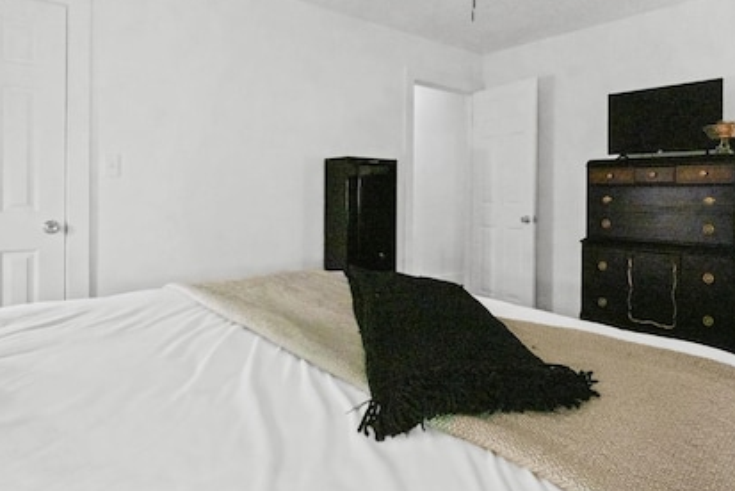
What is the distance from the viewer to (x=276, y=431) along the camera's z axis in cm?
91

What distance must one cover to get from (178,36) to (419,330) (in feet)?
9.15

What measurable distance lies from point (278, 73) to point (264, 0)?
476mm

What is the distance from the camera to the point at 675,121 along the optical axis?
309cm

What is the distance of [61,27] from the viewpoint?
2912mm

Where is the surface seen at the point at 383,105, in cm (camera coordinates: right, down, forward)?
(14, -112, 406)

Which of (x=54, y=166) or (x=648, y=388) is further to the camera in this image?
(x=54, y=166)

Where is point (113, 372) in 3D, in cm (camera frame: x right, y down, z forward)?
(-54, 27, 124)

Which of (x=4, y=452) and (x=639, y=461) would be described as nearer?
(x=639, y=461)

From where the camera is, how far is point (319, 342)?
1.34 m

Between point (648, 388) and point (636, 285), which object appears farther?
point (636, 285)

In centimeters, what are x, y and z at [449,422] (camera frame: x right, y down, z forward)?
(14, 30, 88)

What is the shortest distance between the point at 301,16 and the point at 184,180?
4.61ft

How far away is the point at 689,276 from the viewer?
2.76 metres

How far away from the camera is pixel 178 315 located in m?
1.76

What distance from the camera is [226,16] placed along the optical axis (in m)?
3.36

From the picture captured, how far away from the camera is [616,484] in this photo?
2.30 ft

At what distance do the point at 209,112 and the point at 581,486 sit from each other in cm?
315

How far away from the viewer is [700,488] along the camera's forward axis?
2.36 ft

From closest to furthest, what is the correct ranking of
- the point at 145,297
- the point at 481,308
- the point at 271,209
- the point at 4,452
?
the point at 4,452
the point at 481,308
the point at 145,297
the point at 271,209

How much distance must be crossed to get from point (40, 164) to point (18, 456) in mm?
2457

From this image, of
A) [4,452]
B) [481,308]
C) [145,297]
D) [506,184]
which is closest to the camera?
[4,452]

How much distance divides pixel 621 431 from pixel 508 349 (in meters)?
0.29
